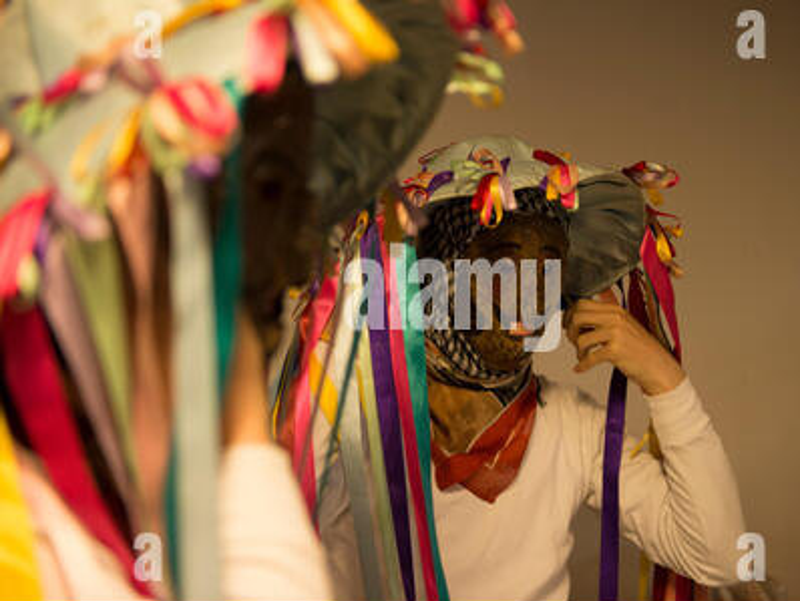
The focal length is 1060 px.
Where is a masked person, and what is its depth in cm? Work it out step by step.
Location: (539, 419)
Edge pixels: (491, 137), (567, 595)
Apparent span = sqrt((567 - 491)^2 + (595 - 137)^2) = 464 px
Actual span ≈ 71.3 cm
Depth = focal length * actual span / apparent span = 1060 * 71.3 / 464 = 162.9 cm
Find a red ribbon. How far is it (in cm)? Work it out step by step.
Location: (407, 419)
Edge pixels: (382, 222), (431, 599)
Apparent span = sqrt((431 - 382)^2 + (599 - 222)^2) = 380 px
Actual span ≈ 52.2 cm
Depth = focal length * actual span / apparent span = 1060 * 52.2 / 380 = 145.6 cm
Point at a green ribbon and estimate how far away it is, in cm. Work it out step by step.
Location: (191, 394)
Edge pixels: (183, 173), (200, 599)
Apparent span = sqrt((200 - 183)^2 + (599 - 173)^2) = 426 px
Actual span ≈ 36.1 cm
Depth = focal length * actual span / apparent span = 1060 * 36.1 / 426 = 89.8 cm
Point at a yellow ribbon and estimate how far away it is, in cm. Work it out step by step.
Location: (123, 141)
Edge pixels: (111, 173), (139, 107)
Apparent span = sqrt((139 - 111)^2 + (173 - 107)^2) = 72 px
Actual span ≈ 6.1 cm
Depth = focal length * actual span / apparent span = 1060 * 6.1 / 72 = 89.8 cm
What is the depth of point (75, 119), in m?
0.921
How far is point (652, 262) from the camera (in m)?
1.711
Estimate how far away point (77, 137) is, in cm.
91.5
